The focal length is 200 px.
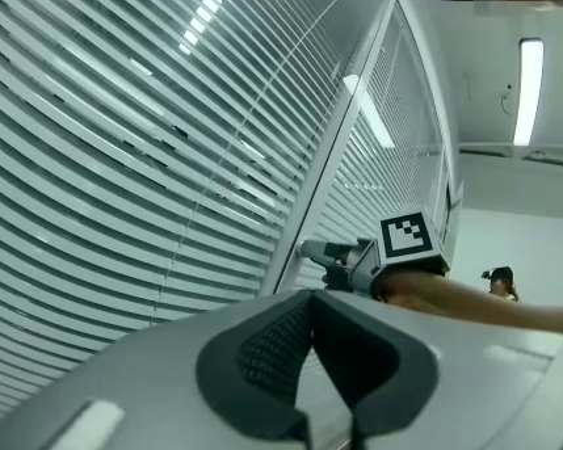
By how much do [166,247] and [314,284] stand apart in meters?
0.307

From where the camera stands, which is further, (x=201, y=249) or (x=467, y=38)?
(x=467, y=38)

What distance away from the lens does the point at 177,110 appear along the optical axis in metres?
0.208

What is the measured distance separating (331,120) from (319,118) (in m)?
0.033

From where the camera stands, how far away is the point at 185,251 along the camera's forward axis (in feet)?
0.825

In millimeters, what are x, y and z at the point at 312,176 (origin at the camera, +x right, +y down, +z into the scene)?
(57, -89, 352)

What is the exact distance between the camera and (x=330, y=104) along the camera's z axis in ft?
1.181

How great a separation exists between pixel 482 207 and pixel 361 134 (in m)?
2.541

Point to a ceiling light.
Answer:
[529, 93]

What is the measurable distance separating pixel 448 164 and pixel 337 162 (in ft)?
5.940

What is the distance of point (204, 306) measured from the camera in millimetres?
279

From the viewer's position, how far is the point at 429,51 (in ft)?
2.576

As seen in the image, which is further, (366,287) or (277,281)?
(277,281)

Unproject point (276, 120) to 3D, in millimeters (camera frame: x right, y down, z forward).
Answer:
(-12, -171, 296)

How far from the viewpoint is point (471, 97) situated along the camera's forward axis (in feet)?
4.539

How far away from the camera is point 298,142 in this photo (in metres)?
0.333

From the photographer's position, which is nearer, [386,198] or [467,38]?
[386,198]

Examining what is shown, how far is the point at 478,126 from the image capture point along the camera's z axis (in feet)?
5.403
